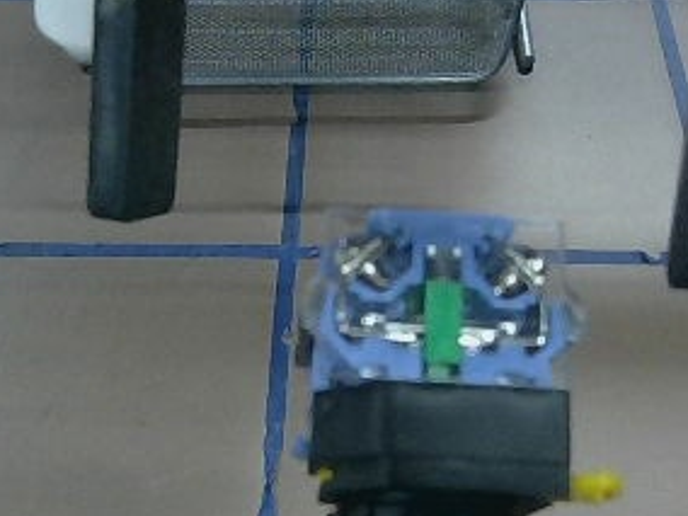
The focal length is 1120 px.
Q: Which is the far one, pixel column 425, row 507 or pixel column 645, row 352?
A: I'd go with pixel column 645, row 352.
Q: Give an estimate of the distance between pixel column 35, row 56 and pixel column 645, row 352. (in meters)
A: Close to 0.430 m.
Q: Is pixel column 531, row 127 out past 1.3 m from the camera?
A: no
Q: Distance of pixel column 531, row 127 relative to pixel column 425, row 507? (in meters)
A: 0.570 m or so.
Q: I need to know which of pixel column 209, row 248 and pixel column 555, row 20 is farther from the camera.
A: Pixel column 555, row 20 is further.
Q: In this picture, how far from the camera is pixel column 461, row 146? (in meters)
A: That's 0.679 m.
